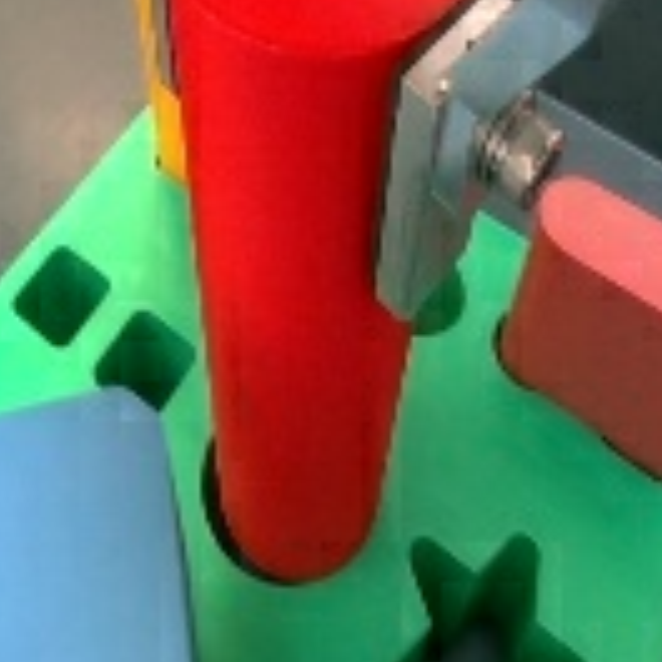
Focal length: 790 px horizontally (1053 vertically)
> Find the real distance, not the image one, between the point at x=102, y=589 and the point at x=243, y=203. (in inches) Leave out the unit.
2.1
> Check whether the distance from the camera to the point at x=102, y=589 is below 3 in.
No
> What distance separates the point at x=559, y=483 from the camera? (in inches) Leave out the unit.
9.8
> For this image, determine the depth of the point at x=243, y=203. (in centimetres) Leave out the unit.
13.2
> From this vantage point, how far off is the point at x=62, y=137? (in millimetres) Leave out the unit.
371
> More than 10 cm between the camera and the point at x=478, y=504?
Yes
